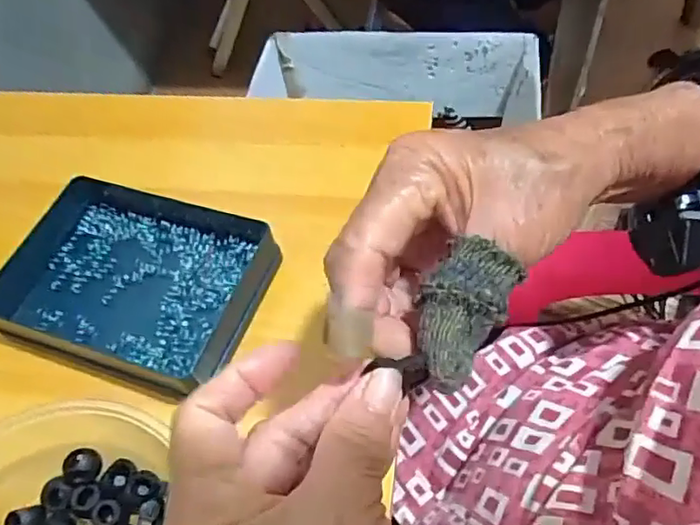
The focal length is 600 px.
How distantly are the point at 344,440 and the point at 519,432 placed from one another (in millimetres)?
151

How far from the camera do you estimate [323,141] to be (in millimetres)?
434

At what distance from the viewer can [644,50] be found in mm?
1205

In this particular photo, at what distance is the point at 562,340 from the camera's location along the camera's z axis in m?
0.385

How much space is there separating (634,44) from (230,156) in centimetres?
106.7

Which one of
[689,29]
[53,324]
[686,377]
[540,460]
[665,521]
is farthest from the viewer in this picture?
[689,29]

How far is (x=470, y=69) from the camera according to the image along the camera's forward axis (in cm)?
86.1

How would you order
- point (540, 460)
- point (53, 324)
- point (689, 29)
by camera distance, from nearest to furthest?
1. point (540, 460)
2. point (53, 324)
3. point (689, 29)

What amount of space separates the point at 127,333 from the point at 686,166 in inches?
12.27

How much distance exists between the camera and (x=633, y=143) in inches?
9.81

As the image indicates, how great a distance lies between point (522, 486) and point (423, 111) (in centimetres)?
27.4

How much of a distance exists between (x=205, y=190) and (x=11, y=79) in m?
0.727

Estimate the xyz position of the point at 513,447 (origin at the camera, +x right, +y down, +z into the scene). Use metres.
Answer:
(0.085, 0.096, 0.307)

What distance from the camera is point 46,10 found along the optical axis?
3.010ft

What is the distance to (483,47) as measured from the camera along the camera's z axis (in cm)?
84.1

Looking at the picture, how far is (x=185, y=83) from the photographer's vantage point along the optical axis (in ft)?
4.150

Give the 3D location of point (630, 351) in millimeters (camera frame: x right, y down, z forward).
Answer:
(158, 50, 332)

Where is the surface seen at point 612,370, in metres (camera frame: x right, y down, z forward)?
(0.139, 0.057, 0.312)

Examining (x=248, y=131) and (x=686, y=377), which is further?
(x=248, y=131)

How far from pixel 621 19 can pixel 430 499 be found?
1093mm

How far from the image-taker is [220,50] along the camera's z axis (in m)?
1.212

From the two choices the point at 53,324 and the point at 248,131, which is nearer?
the point at 53,324

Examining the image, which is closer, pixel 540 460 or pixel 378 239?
pixel 378 239
